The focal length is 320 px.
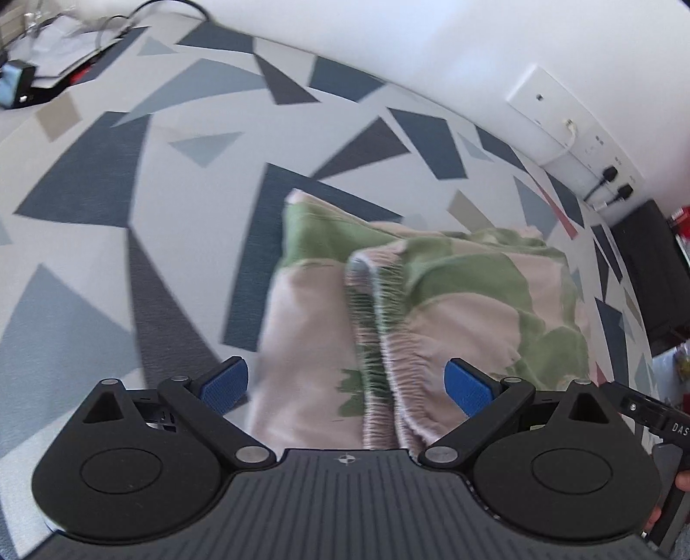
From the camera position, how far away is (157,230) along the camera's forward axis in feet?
0.582

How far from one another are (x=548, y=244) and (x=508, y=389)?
358 millimetres

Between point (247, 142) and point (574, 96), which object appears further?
point (574, 96)

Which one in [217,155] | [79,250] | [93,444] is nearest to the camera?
[93,444]

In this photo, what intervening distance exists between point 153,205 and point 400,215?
7.58 inches

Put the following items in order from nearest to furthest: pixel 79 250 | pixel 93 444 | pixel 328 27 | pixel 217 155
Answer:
pixel 93 444, pixel 79 250, pixel 217 155, pixel 328 27

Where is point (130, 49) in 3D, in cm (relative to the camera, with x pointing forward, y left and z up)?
(25.7, 26.9, 29.1)

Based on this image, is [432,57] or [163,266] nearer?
[163,266]

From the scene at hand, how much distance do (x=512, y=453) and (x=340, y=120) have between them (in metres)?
0.324

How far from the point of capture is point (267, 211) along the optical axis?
21.5 centimetres

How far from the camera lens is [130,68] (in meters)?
0.244

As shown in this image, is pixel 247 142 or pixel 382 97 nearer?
pixel 247 142

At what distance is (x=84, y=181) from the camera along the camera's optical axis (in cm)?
17.1

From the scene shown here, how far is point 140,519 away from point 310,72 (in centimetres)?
42.7

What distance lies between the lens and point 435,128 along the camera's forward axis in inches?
14.95

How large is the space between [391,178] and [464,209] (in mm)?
86

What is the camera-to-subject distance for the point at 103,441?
5.2 centimetres

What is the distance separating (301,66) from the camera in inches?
13.44

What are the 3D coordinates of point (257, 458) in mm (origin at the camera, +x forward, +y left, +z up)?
(59, 18, -38)

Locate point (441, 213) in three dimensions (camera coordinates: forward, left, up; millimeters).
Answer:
(291, -91, 63)

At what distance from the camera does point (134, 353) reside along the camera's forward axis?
0.461ft

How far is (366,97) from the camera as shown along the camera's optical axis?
1.159 ft

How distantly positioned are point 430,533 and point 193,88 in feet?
1.180
